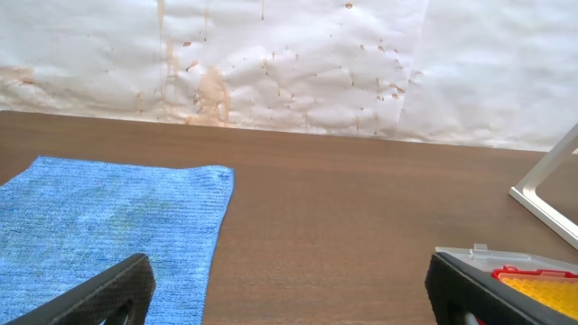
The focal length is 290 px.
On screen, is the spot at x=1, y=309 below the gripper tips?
Yes.
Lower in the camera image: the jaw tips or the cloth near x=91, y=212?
The jaw tips are lower in the camera image.
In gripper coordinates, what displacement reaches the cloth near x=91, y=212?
It's 24.0 cm to the left, 13.2 cm down and 19.6 cm forward in the gripper's frame.
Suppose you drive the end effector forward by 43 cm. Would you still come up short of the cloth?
No.
